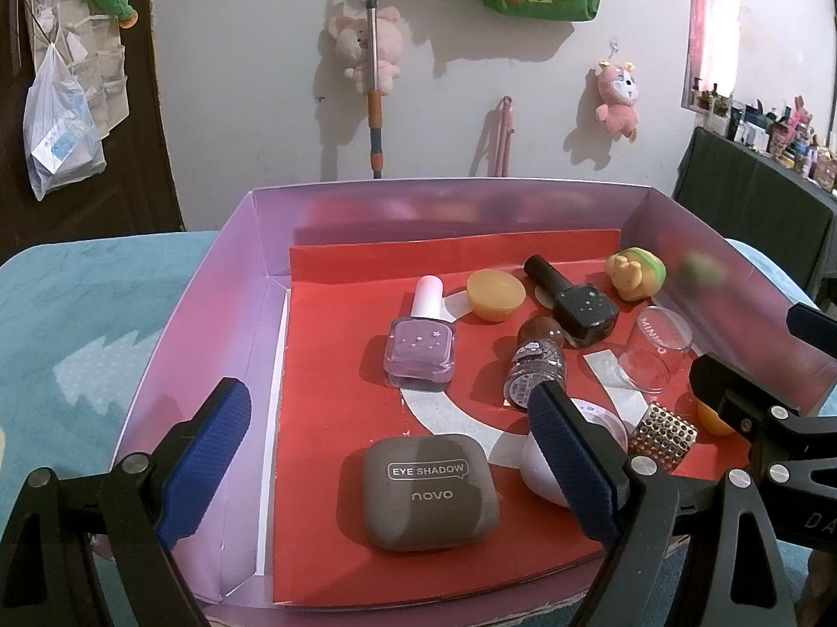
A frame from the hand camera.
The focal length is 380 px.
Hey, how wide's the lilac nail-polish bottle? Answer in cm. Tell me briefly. 3.3 cm, roughly.
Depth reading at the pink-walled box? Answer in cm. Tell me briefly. Depth: 17.7 cm.
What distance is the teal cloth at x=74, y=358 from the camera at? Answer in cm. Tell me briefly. About 19.5 cm.
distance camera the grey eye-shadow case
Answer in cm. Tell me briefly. 11.9 cm from the camera.
